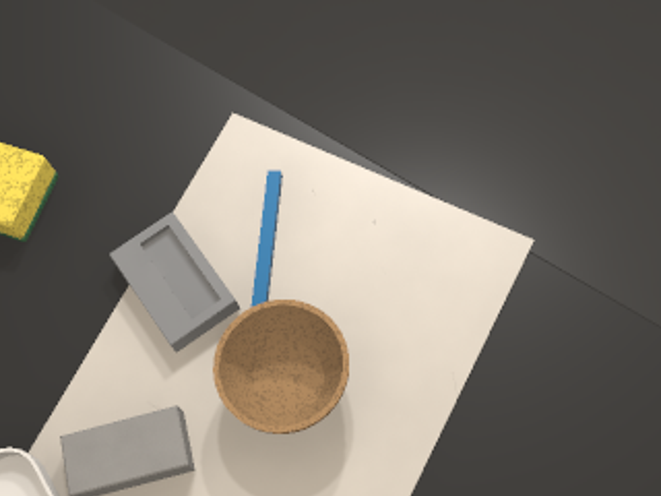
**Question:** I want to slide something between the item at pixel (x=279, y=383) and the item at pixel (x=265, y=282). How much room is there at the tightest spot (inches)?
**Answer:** 0.7

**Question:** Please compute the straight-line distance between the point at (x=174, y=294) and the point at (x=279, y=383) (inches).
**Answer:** 3.7

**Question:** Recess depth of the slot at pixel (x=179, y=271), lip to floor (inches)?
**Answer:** 0.2

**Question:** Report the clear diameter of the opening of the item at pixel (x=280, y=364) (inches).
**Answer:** 3.1

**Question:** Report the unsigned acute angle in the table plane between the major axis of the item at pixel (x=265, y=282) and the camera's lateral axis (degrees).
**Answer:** 85

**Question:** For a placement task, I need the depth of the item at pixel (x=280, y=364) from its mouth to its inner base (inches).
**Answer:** 1.3

